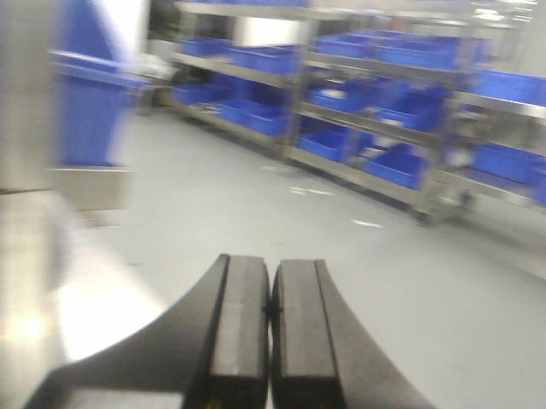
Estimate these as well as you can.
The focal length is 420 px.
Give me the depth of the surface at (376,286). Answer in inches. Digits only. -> 74.4
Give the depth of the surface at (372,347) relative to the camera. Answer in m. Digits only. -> 0.079
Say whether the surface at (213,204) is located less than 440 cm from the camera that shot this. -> Yes.
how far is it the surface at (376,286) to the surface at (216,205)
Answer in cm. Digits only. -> 103.8
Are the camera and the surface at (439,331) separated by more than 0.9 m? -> Yes.
